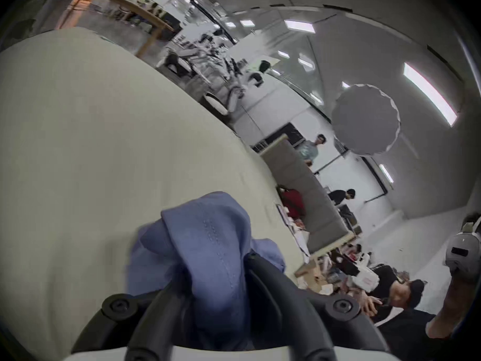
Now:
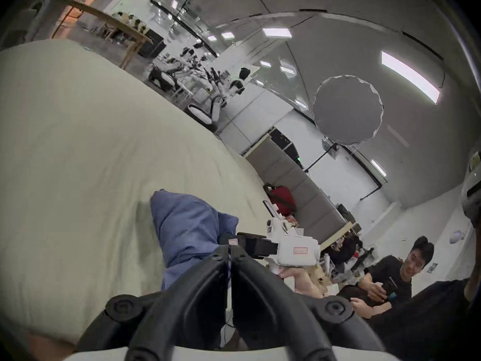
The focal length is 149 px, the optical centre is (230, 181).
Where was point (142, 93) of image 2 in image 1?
[166, 92]
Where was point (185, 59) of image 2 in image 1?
[203, 45]
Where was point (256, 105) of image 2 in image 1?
[273, 98]
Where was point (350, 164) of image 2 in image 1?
[359, 165]
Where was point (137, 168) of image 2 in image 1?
[180, 195]
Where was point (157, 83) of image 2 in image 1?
[173, 68]
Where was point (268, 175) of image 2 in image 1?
[281, 176]
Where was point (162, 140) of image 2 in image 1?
[194, 153]
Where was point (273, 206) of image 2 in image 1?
[284, 209]
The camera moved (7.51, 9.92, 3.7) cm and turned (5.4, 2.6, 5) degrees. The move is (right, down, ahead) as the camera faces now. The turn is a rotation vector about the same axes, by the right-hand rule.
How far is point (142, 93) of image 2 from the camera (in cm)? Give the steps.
Match in image 1: (166, 92)
Lens distortion: too large to triangulate
Depth ≈ 59.4 cm
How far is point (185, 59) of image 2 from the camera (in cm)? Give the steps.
Match in image 1: (203, 45)
Lens distortion: too large to triangulate
Depth ≈ 258.7 cm
